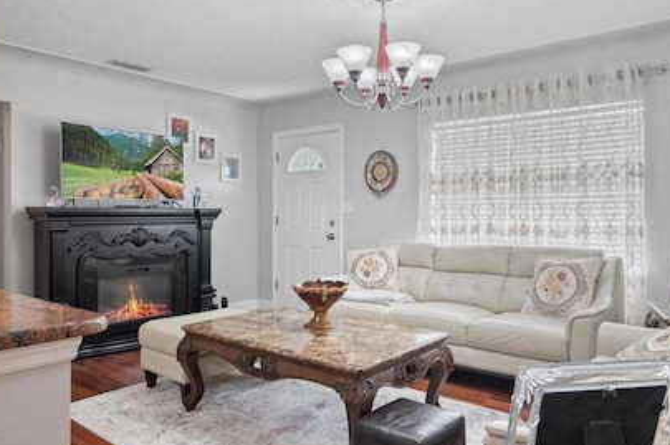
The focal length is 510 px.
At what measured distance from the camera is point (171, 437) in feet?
9.03

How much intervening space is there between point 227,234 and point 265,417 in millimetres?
3314

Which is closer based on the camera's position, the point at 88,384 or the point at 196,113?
the point at 88,384

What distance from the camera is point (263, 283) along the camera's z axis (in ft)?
20.7

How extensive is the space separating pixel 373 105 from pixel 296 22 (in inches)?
32.0

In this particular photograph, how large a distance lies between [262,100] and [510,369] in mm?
4213

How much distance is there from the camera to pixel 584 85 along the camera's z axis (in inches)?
149

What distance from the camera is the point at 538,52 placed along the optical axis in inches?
159

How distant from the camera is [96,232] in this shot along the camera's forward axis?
4601 millimetres

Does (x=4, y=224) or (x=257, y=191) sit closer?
(x=4, y=224)

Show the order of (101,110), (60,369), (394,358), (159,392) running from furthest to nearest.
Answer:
(101,110) > (159,392) > (394,358) > (60,369)

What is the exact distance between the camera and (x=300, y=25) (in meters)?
3.59

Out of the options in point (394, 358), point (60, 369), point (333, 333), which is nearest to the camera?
point (60, 369)

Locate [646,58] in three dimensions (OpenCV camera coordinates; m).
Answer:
(2.29, -1.21, 3.58)

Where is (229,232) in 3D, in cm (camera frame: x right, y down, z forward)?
(-121, 11, 605)

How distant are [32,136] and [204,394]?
111 inches

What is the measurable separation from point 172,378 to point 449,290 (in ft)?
7.23

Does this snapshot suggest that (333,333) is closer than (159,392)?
Yes

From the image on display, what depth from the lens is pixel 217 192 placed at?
594 cm

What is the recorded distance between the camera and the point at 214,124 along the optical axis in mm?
5907

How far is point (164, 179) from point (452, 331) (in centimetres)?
325

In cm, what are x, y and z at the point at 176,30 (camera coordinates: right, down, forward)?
(-113, -139, 378)

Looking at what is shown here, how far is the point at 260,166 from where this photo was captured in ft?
20.9
